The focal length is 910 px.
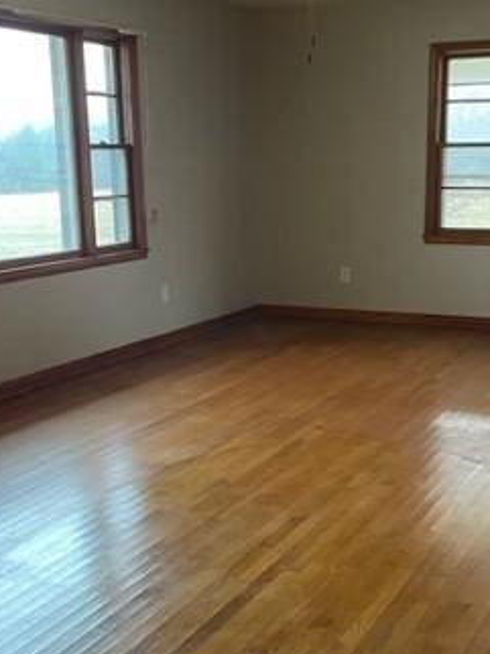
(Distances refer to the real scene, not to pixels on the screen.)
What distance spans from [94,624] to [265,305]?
5571 mm

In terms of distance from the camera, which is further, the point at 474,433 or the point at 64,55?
the point at 64,55

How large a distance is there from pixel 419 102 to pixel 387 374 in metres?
2.52

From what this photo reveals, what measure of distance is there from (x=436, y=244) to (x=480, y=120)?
1.01m

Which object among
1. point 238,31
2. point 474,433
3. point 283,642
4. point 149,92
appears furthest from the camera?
point 238,31

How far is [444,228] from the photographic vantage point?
24.0 feet

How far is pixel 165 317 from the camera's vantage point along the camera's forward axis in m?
6.92

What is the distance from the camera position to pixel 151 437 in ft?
15.2

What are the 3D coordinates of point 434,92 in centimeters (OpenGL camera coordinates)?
(148, 182, -716)

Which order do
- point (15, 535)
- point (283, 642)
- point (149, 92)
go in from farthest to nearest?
1. point (149, 92)
2. point (15, 535)
3. point (283, 642)

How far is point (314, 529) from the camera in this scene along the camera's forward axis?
3.42 m

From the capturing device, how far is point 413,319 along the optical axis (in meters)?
7.53

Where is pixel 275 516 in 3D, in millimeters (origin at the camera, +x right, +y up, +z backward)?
(121, -753, -3549)

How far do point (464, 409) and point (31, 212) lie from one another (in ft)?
9.47

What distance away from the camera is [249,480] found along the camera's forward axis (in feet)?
13.0

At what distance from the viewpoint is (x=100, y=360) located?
619cm

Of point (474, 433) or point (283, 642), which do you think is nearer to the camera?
point (283, 642)

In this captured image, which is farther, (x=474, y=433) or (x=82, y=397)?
(x=82, y=397)

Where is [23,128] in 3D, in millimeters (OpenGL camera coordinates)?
(-1323, 1180, -5635)

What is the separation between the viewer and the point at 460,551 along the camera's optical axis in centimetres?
318

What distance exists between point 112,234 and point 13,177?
1.01 meters

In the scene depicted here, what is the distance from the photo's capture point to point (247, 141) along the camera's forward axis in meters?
7.95

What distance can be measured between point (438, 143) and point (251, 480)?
414 cm
